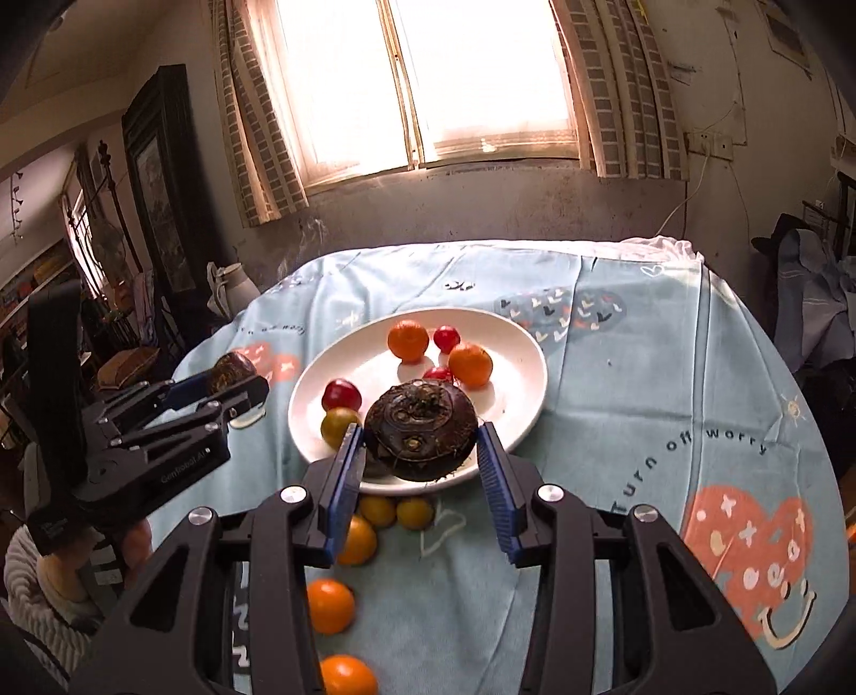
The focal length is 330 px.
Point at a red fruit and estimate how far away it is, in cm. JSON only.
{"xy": [340, 394], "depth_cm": 30.5}
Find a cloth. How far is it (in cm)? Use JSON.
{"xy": [673, 406], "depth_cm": 22.9}
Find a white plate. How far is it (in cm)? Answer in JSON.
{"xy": [509, 401], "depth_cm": 29.6}
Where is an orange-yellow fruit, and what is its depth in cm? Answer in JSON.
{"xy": [331, 599], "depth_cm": 15.7}
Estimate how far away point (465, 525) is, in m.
0.211
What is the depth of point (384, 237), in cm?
119.9
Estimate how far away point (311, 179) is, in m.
1.177
